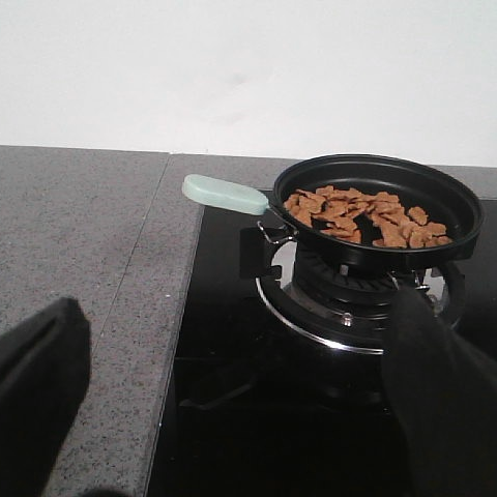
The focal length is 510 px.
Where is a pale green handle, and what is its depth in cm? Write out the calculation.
Position in the image: (206, 191)
Edge pixels: (182, 185), (268, 205)
Span in pixels = √((268 − 182)² + (205 − 185)²) = 88 px
Actual span ≈ 6.4 cm
Distance from the camera = focal length × actual span / span in pixels = 510 × 6.4 / 88 = 37.1 cm
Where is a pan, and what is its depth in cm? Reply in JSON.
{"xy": [448, 201], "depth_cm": 44.2}
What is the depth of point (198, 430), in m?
0.324
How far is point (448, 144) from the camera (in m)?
0.679
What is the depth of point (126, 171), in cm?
63.9
